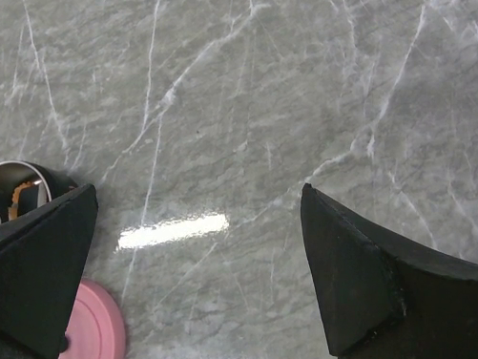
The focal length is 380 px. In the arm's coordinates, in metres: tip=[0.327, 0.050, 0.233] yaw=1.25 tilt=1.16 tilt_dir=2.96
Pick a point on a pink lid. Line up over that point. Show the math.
Pink lid: at (95, 337)
Where the gripper would land: (277, 227)
Gap right in the image ≈ -0.176 m
Gap up in the image ≈ -0.104 m
Image right, in the arm's axes = (cos(yaw), sin(yaw)) = (cos(1.25), sin(1.25)) = (0.315, 0.949)
Image up, in the arm's axes = (-sin(yaw), cos(yaw)) = (-0.949, 0.315)
Move = gap right × image right + gap up × image up = -0.176 × (0.315, 0.949) + (-0.104) × (-0.949, 0.315) = (0.043, -0.200) m
New position = tip + move = (0.327, 0.050) + (0.043, -0.200) = (0.370, -0.150) m
Distance to move = √(0.043² + (-0.200)²) = 0.205 m
Lined up already (within 0.02 m)? 0.205 ≥ 0.02, so no
